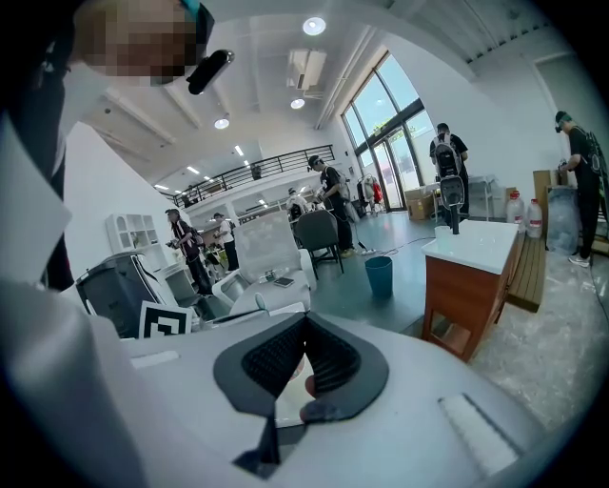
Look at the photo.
The spot at <227, 132> sits deeper in the scene than the spot at <417, 229>, by two hundred fifty centimetres.
The spot at <415, 197> sits deeper in the scene than the spot at <422, 281>, by one hundred fifty-nine centimetres.
The spot at <235, 127> sits deeper in the scene than the spot at <288, 262>, by three hundred seventy-two centimetres.
The camera's distance to the spot at <422, 259> comes out to one hundred thirty-three centimetres.
distance from the spot at <422, 281> to the spot at <235, 127> is roughly seven hundred forty-nine centimetres
